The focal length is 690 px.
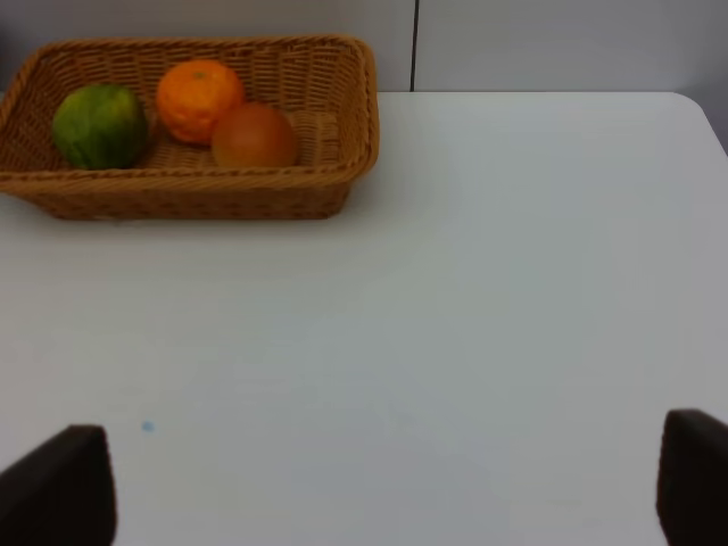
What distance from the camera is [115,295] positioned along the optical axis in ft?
1.59

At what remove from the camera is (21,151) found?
20.75 inches

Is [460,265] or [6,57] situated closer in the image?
[460,265]

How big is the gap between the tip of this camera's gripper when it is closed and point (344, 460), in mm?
291

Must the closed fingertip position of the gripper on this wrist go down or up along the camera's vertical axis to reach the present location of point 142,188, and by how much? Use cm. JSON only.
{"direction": "up", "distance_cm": 8.9}

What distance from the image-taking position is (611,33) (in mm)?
612

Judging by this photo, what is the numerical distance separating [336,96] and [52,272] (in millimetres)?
274

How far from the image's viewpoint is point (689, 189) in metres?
0.56

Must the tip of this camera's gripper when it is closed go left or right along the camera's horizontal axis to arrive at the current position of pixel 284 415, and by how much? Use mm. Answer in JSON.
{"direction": "left", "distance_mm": 52}

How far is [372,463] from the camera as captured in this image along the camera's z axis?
0.40 metres

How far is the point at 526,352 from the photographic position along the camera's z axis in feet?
1.48

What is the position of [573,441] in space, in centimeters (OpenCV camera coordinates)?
(12.1, 9.8, 40.8)

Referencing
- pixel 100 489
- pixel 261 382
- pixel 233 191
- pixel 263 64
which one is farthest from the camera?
pixel 263 64

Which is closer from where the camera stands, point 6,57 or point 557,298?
point 557,298

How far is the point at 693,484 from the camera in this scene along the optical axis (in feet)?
0.37

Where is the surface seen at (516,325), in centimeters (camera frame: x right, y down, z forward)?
(10.1, 3.4, 46.6)

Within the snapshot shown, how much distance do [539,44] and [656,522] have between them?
416mm

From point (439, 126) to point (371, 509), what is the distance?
1.176 ft

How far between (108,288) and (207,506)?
0.605 feet

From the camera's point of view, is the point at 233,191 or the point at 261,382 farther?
the point at 233,191

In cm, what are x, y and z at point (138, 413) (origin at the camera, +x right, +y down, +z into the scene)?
(-13.8, 8.4, 42.2)

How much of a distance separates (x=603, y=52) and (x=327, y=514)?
473 mm

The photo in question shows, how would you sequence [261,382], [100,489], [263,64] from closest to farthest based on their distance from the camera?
[100,489] → [261,382] → [263,64]

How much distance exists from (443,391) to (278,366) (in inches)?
4.17

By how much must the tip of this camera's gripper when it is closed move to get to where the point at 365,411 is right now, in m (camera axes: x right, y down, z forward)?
(-0.003, 0.053, 0.302)

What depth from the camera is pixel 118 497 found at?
386 millimetres

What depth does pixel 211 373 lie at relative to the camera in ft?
1.45
